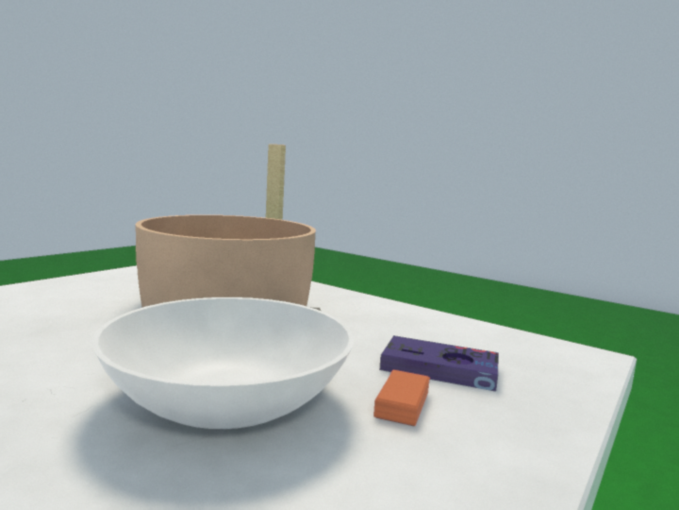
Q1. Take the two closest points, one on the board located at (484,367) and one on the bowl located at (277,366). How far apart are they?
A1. about 4.9 cm

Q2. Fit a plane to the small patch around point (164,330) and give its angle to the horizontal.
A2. about 59 degrees

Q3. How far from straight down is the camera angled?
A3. about 79 degrees

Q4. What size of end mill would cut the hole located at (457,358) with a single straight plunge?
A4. about 2.2 cm

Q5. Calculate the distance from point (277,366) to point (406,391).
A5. about 9.0 cm

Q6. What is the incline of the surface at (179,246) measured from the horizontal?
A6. about 90 degrees

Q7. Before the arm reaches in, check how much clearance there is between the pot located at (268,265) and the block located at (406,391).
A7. about 13.8 cm

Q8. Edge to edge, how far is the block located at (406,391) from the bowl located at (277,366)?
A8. about 2.7 cm

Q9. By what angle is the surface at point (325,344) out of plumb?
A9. about 31 degrees

